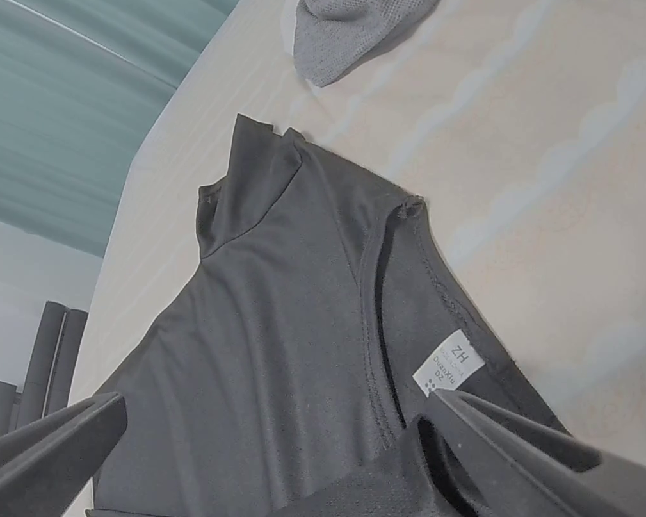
Prompt: What is the distance between the surface at (x=433, y=85) and the surface at (x=417, y=227), measured point to point?
Response: ~10.3 centimetres

Prompt: What is the distance between the surface at (x=104, y=502) and the surface at (x=257, y=350), measured point to point?
Response: ~41.0 centimetres

Prompt: What is the distance between the surface at (x=106, y=82) and the surface at (x=557, y=300), measured point to point?
Response: ~183.8 centimetres

Prompt: How far is the surface at (x=106, y=82) from me, looking through this camera?
Response: ~126.7 centimetres

